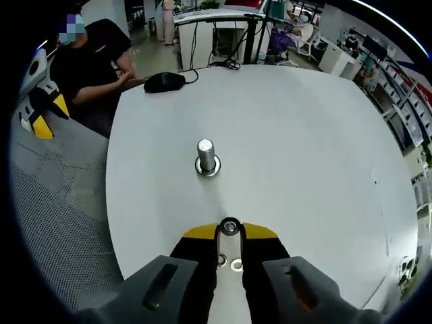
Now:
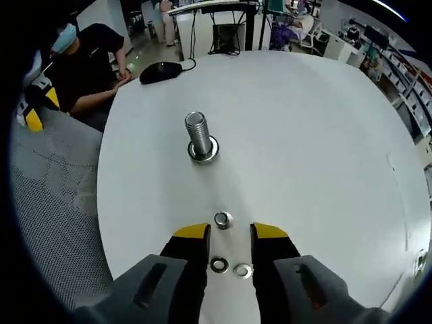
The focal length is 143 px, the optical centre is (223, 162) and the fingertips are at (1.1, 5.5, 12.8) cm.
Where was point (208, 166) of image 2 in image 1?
[211, 180]
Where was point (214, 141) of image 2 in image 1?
[217, 159]
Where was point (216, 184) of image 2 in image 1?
[218, 196]
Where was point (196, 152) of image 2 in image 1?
[202, 168]
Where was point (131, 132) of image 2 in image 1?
[138, 142]
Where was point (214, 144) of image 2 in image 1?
[217, 162]
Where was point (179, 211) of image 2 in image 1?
[186, 216]
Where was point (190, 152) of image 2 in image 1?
[196, 167]
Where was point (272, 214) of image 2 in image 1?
[263, 218]
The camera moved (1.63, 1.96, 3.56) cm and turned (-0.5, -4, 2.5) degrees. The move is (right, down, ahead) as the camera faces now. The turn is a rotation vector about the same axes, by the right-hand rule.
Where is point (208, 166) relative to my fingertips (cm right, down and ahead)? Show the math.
In image 1: (211, 180)
Lens distortion: small
Without the rotation = (211, 180) rotated by (0.5, 4, -2.5) degrees = (222, 179)
Disparity in x = 222 − 208 = 14 px
Pixels from centre = 222 − 223 = -1 px
Depth = (focal length × move right − pixels from centre × move ahead) ÷ disparity = (143 × 1.63 − (-1) × 3.56) ÷ 14 = (233.09 − (-3.56)) ÷ 14 = 236.65 ÷ 14 = 16.9 cm
Right of the camera = (x − centre x) × depth ÷ focal length = (208 − 223) × 16.9 ÷ 143 = -1.8 cm
Down from the camera = (y − centre y) × depth ÷ focal length = (166 − 162) × 16.9 ÷ 143 = 0.5 cm
From the fingertips = (right, down, depth) − fingertips = (-1.8, 0.5, 16.9) − (1.1, 5.5, 12.8) = (-2.9, -5.0, 4.1) cm
Between the fingers? no
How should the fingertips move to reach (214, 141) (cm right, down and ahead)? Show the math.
In image 1: (217, 159)
Lens distortion: small
Without the rotation = (217, 159) rotated by (0.5, 4, -2.5) degrees = (227, 158)
Disparity in y = 158 − 141 = 17 px
Pixels from centre = 158 − 162 = -4 px
Depth = (focal length × move down − pixels from centre × move ahead) ÷ disparity = (143 × 1.96 − (-4) × 3.56) ÷ 17 = (280.28 − (-14.24)) ÷ 17 = 294.52 ÷ 17 = 17.3 cm
Right of the camera = (x − centre x) × depth ÷ focal length = (214 − 223) × 17.3 ÷ 143 = -1.1 cm
Down from the camera = (y − centre y) × depth ÷ focal length = (141 − 162) × 17.3 ÷ 143 = -2.5 cm
From the fingertips = (right, down, depth) − fingertips = (-1.1, -2.5, 17.3) − (1.1, 5.5, 12.8) = (-2.2, -8.0, 4.5) cm
Between the fingers? no
